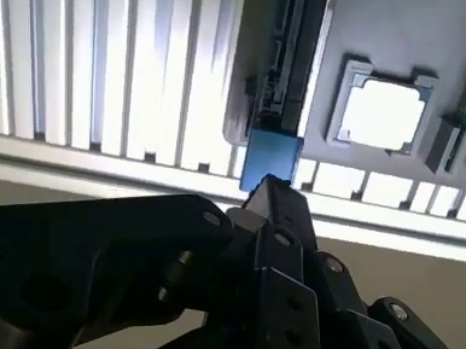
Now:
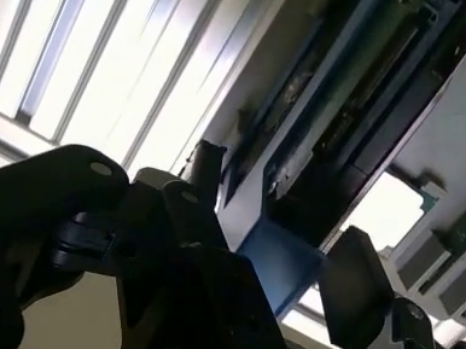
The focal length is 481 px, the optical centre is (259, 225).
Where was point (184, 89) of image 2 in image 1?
[200, 79]
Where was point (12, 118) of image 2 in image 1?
[88, 150]
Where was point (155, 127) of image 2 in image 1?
[190, 116]
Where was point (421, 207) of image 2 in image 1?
[421, 99]
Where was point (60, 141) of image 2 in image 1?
[127, 155]
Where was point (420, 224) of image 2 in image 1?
[425, 113]
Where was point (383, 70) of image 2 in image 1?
[286, 3]
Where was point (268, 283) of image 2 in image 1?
[273, 170]
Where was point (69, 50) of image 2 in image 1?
[109, 82]
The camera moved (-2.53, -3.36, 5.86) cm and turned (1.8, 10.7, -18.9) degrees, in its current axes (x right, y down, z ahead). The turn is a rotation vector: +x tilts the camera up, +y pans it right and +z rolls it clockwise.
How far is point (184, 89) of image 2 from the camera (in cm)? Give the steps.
Match in image 1: (200, 79)
Lens distortion: small
Corrected for the turn = (200, 79) rotated by (-1.8, -10.7, 18.9) degrees = (159, 65)
Disparity in x = 159 - 184 = -25 px
Pixels from centre = 159 - 259 = -100 px
Depth = (focal length * move right - pixels from centre * move ahead) / disparity = (481 * (-2.53) - (-100) * 5.86) / (-25) = (-1216.93 - (-586)) / (-25) = -630.93 / (-25) = 25.2 cm
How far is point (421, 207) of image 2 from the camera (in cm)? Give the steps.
Match in image 1: (421, 99)
Lens distortion: small
Corrected for the turn = (421, 99) rotated by (-1.8, -10.7, 18.9) degrees = (354, 162)
Disparity in x = 354 - 421 = -67 px
Pixels from centre = 354 - 259 = 95 px
Depth = (focal length * move right - pixels from centre * move ahead) / disparity = (481 * (-2.53) - 95 * 5.86) / (-67) = (-1216.93 - 556.7) / (-67) = -1773.63 / (-67) = 26.5 cm
